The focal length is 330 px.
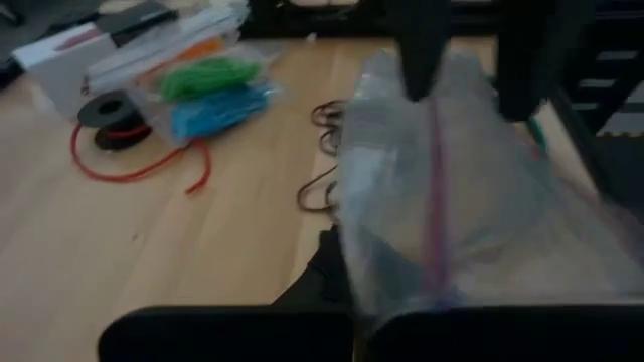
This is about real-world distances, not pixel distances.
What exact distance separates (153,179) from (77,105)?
6.75 inches

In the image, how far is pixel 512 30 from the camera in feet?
0.321

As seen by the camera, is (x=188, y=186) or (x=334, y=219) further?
(x=188, y=186)

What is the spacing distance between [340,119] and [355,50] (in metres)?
0.159

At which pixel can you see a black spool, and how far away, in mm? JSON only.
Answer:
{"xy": [112, 112], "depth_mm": 348}

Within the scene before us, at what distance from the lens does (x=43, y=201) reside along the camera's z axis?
31.5 cm

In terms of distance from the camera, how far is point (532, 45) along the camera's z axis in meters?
0.087

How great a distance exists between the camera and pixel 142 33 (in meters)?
0.400

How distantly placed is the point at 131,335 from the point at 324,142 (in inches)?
12.15

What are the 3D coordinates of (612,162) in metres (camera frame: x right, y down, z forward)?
(0.265, -0.020, 0.296)

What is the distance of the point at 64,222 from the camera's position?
296 mm

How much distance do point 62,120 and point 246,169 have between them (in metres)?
0.269

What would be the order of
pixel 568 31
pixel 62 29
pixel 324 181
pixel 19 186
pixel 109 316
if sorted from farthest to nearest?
pixel 62 29
pixel 19 186
pixel 324 181
pixel 109 316
pixel 568 31

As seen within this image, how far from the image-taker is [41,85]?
36.4 cm

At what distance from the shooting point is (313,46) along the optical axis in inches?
18.78

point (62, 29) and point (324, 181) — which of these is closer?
point (324, 181)

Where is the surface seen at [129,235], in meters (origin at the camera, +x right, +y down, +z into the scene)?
(-0.169, 0.045, 0.281)

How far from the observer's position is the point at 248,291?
0.790ft
